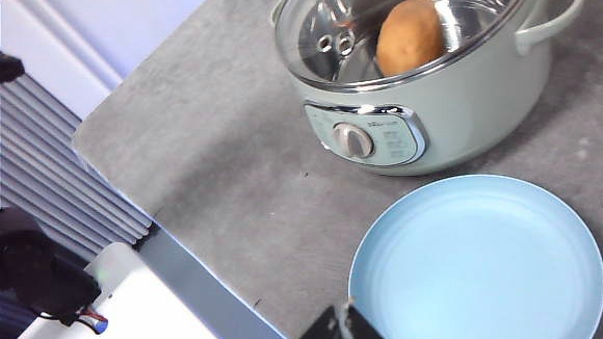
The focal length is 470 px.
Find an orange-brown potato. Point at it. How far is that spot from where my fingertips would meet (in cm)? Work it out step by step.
Where the fingertips would meet: at (340, 317), depth ~ 13.4 cm
Orange-brown potato: at (410, 35), depth ~ 43.4 cm
Ahead = object depth - fingertip depth = 43.4 - 13.4 = 30.0 cm
Right of the fingertips ~ 6.4 cm
Down from the fingertips ~ -20.3 cm
Distance = sqrt(ahead**2 + right**2 + down**2) = sqrt(30.0**2 + 6.4**2 + (-20.3)**2) = 36.8 cm
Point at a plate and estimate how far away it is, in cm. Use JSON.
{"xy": [479, 276], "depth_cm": 39.5}
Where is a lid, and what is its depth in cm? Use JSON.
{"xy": [331, 20], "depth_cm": 50.2}
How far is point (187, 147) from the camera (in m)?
0.65
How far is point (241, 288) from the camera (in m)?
0.49
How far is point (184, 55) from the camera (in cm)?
78.2
